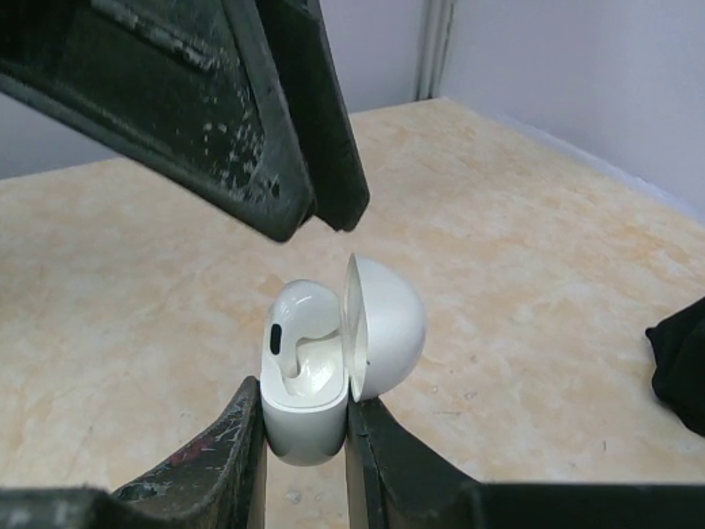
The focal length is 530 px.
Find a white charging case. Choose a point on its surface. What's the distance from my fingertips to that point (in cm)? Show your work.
Where the fingertips would meet: pixel (316, 390), depth ≈ 14.9 cm
White charging case: pixel (364, 347), depth ≈ 11.4 cm
Ahead = object depth - fingertip depth = 11.4 - 14.9 = -3.5 cm
Right of the fingertips ≈ 1.1 cm
Down from the fingertips ≈ -1.4 cm
Total distance = sqrt(ahead^2 + right^2 + down^2) = sqrt((-3.5)^2 + 1.1^2 + (-1.4)^2) = 3.9 cm
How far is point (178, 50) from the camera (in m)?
0.102
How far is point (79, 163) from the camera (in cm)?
69.7
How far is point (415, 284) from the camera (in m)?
0.473
